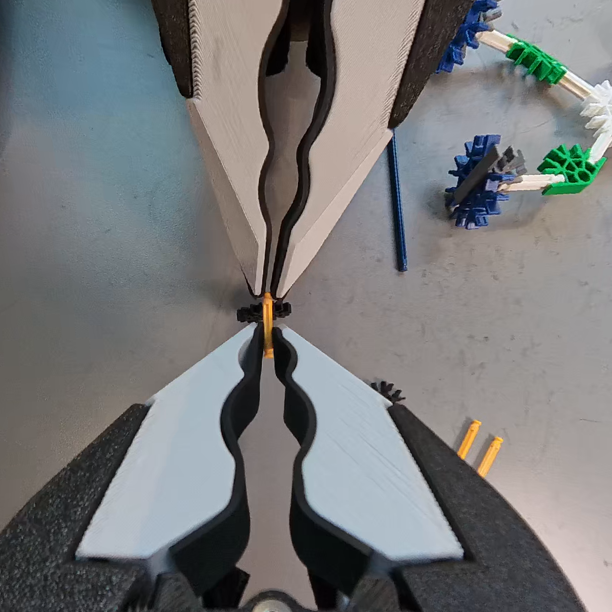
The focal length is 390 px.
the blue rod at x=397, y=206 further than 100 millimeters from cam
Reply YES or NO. YES
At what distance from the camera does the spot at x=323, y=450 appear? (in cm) roughly 8.0 centimeters
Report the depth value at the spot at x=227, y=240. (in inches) roughly 7.2 inches
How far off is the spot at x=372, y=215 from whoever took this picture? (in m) roughly 0.203 meters
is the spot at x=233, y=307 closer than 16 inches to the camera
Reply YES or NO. YES
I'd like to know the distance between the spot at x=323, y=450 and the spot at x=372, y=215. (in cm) roughly 14.5 centimeters
